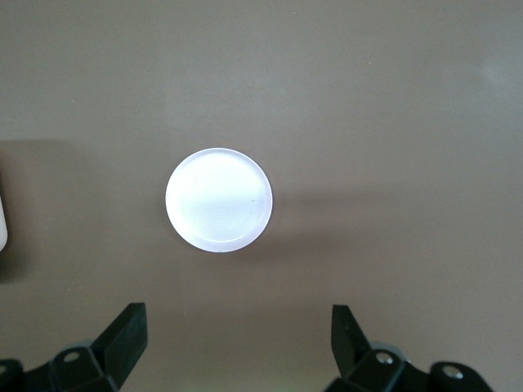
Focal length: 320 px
(1) Q: in the tool frame, how should the end effector translate to align with the empty pink plate @ <220, 200>?
Options: left: 2.5 inches, up: 0.3 inches | right: 2.5 inches, up: 0.3 inches
Solution: left: 2.5 inches, up: 0.3 inches
(2) From this vantage point, how far off is the empty pink plate @ <220, 200>?
Options: 33.4 inches | 50.3 inches | 75.8 inches | 22.2 inches
Solution: 22.2 inches
